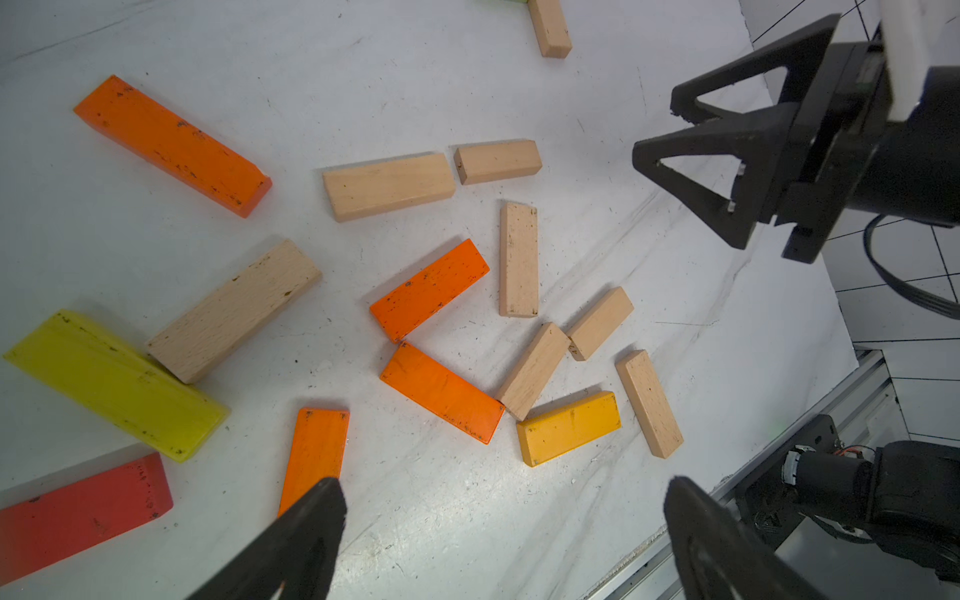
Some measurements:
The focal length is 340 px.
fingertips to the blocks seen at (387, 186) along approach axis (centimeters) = 19
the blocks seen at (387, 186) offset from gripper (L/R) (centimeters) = left by 8
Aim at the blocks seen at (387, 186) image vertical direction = up
